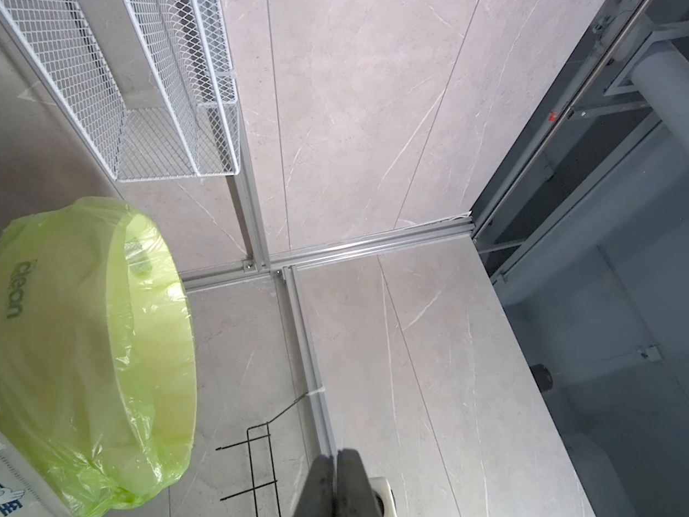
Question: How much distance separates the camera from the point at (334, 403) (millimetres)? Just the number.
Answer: 745

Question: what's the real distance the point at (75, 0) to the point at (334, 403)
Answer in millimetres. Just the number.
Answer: 683

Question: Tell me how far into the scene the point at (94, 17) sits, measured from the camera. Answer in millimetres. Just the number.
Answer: 364

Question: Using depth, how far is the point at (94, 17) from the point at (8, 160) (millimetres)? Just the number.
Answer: 231

